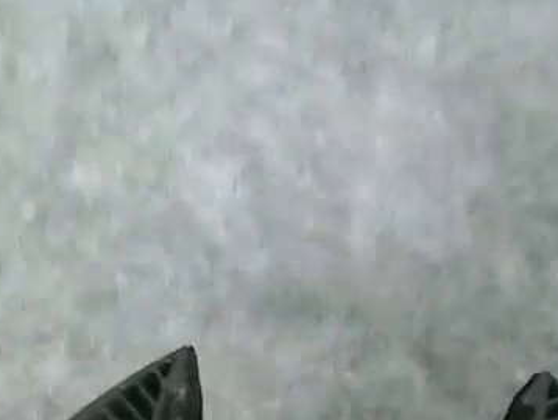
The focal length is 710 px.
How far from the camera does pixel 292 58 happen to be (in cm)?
23.4

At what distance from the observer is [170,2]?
0.231 meters

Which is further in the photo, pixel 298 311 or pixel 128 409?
pixel 298 311

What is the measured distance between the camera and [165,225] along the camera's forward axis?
0.217 m

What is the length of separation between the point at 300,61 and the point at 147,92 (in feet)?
0.167

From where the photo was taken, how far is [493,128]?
242 mm

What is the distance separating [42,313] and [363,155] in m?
0.112

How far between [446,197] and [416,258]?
2.3cm

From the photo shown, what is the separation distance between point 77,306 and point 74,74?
73 mm

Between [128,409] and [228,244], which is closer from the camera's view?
[128,409]

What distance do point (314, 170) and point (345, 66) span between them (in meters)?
0.037

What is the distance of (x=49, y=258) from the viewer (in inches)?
8.22

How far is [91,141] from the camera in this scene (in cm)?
21.8

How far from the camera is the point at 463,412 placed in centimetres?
22.1

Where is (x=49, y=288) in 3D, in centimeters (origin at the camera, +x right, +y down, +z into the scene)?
(-6.9, 2.3, 20.7)

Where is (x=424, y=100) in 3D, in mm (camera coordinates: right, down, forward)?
(48, -36, 239)

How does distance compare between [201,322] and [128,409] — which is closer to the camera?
[128,409]

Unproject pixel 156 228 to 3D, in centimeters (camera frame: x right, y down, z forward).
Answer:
(-3.8, 0.6, 21.6)

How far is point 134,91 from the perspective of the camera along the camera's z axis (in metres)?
0.223

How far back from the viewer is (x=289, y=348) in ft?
0.707
